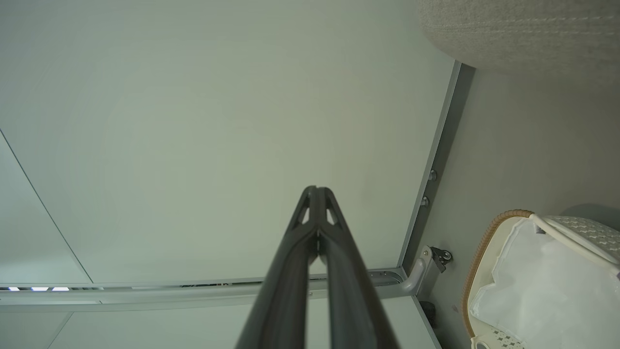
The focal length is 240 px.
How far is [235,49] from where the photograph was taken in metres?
0.532

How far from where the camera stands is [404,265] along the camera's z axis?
96.1 centimetres

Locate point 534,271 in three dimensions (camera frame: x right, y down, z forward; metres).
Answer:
(0.396, 0.173, 0.403)

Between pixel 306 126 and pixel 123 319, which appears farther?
pixel 123 319

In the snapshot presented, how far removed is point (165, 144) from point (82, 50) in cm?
25.8

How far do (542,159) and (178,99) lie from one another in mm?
793

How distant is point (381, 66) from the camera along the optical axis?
1.901 feet

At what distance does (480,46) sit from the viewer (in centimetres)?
22.5

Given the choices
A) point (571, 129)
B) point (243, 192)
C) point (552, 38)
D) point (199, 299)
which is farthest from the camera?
point (199, 299)

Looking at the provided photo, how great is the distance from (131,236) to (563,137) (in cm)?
111.2

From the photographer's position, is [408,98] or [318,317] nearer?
[408,98]

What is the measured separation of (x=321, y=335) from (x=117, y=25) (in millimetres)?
932

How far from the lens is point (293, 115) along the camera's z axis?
24.21 inches

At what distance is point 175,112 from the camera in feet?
1.894

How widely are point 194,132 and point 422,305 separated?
92.0 centimetres

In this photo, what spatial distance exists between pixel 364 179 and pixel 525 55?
55.8 cm

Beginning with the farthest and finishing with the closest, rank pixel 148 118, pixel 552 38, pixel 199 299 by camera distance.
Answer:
1. pixel 199 299
2. pixel 148 118
3. pixel 552 38

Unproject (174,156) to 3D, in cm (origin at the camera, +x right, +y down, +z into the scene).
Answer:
(-36.2, -4.5, 63.0)

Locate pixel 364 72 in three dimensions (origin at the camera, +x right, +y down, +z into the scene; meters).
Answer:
(0.134, -0.248, 0.582)

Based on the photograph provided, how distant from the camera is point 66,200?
654 millimetres

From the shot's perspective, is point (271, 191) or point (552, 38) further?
point (271, 191)

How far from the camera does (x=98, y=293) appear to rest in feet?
2.548

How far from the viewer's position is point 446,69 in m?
0.593
